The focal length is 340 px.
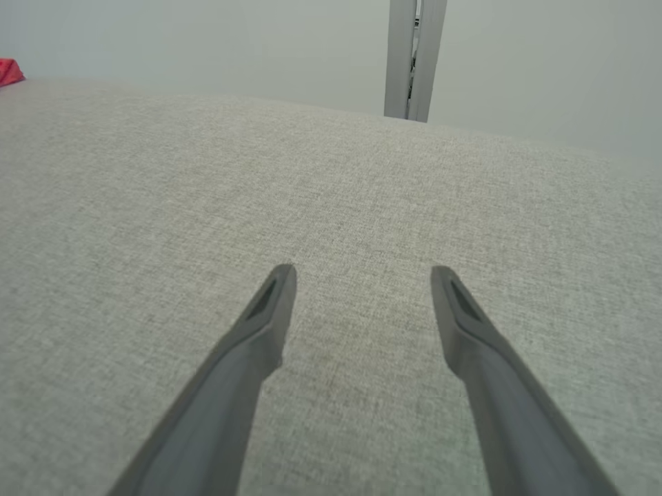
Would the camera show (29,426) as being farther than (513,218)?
No

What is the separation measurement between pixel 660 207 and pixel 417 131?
155 millimetres

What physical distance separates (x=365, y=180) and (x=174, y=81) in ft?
2.16

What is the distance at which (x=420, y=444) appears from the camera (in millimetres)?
94

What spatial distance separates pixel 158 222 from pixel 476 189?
6.51 inches

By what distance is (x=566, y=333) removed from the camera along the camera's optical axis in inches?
4.57

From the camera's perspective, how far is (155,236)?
162 millimetres

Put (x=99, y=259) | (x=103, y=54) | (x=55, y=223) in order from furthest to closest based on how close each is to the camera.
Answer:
(x=103, y=54) → (x=55, y=223) → (x=99, y=259)

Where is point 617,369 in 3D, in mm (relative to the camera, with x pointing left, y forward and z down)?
(-95, 106, 40)

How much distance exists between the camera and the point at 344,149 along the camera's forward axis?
222mm

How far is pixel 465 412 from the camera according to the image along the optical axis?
0.324 ft

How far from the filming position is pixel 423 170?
7.93 inches

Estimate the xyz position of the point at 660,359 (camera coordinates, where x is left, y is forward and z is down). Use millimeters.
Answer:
(-113, 107, 38)

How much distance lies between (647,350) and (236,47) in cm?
67.4

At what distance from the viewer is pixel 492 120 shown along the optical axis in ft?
1.69

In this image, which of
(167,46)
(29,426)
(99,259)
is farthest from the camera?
(167,46)

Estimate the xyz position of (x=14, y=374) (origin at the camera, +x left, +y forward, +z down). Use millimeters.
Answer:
(107, 117, 43)

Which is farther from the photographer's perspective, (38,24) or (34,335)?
(38,24)

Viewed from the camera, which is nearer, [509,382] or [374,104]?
[509,382]

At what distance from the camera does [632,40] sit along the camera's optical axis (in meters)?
0.39

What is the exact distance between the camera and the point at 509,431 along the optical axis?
0.198ft

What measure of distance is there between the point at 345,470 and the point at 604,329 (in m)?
0.10

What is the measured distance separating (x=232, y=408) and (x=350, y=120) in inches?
9.52
